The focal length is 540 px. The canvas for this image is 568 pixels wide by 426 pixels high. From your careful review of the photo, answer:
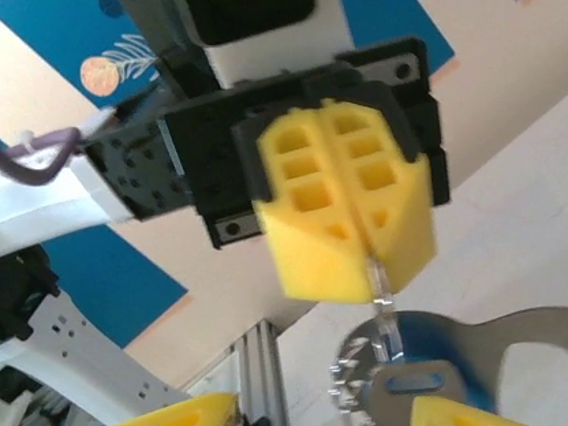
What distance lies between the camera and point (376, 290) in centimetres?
13.4

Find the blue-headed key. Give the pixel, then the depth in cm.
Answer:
(438, 342), 14.2 cm

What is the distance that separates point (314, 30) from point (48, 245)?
0.715 metres

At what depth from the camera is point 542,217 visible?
23.36 inches

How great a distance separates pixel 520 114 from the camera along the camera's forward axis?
0.793 m

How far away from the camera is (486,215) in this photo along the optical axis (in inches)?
26.38

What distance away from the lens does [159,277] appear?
83.7cm

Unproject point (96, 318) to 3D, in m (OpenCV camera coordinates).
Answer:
(-0.294, 0.167, 0.858)

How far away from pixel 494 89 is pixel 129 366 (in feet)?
2.036

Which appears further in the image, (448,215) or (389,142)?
(448,215)

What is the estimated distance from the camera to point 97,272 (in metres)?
0.823

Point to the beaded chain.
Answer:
[363,423]

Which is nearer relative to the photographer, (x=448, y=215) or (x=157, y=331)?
(x=448, y=215)

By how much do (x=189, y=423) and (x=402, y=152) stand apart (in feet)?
0.330

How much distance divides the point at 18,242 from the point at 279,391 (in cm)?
45.5

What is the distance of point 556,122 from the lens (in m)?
0.697

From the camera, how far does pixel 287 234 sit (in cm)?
14.5

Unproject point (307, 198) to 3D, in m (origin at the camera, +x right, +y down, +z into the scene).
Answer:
(0.007, -0.004, 0.152)

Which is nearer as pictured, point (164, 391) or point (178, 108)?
point (178, 108)
